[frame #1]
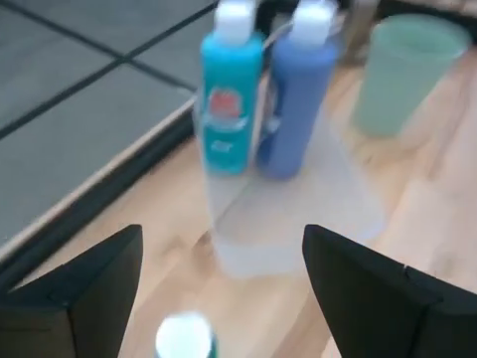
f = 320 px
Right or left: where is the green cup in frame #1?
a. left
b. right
b.
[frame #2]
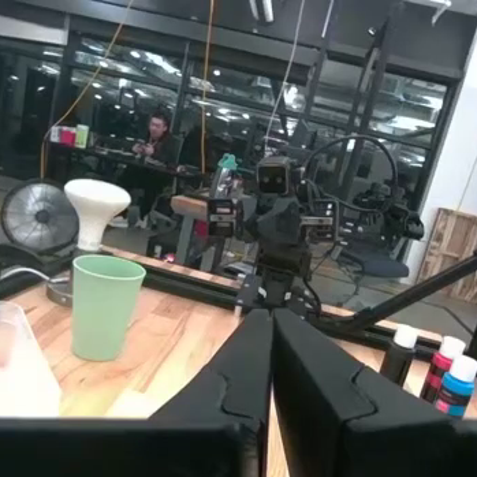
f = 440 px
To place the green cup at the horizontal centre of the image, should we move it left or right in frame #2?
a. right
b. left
a.
